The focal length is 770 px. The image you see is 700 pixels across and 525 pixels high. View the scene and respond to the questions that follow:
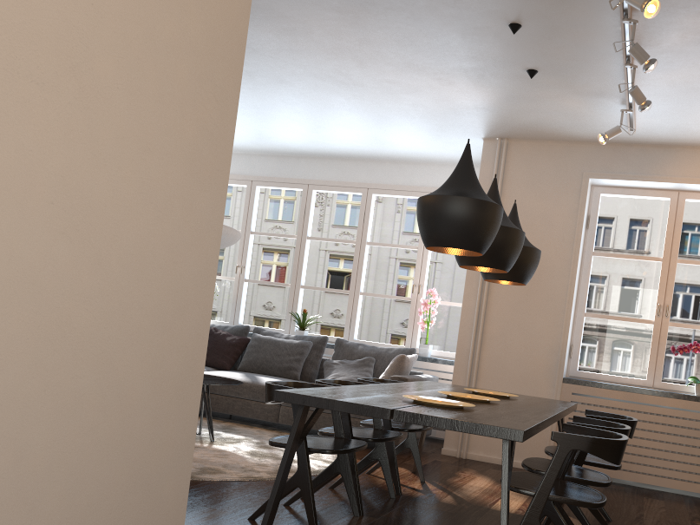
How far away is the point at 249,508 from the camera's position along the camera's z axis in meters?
3.86

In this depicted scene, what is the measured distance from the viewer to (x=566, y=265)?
639 centimetres

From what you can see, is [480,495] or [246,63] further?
[246,63]

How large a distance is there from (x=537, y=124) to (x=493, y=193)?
83.6 inches

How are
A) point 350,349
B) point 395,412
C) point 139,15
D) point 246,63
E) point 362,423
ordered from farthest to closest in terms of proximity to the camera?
point 350,349, point 246,63, point 362,423, point 395,412, point 139,15

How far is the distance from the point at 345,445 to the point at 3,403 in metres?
2.67

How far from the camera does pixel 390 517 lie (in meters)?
4.02

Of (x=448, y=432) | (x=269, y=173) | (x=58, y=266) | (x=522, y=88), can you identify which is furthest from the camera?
(x=269, y=173)

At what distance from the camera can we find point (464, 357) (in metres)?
6.61

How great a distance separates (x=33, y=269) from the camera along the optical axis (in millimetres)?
1229

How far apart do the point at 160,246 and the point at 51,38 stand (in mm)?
432

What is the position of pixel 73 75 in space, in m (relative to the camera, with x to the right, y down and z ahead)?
(-0.44, -0.30, 1.29)

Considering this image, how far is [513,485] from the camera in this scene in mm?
3168

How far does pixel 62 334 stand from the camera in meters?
1.29

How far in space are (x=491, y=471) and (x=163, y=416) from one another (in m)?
4.82

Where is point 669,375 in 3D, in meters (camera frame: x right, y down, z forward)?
(22.20, 7.79, 51.92)

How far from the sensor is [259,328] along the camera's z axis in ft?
25.6

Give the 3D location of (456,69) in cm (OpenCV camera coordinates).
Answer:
(72, -128, 524)

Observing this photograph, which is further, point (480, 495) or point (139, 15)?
point (480, 495)

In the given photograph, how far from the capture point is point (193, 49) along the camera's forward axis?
5.20 ft

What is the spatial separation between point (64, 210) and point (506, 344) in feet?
18.3

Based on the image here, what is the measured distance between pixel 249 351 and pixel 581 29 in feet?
14.6

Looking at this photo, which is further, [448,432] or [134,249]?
[448,432]
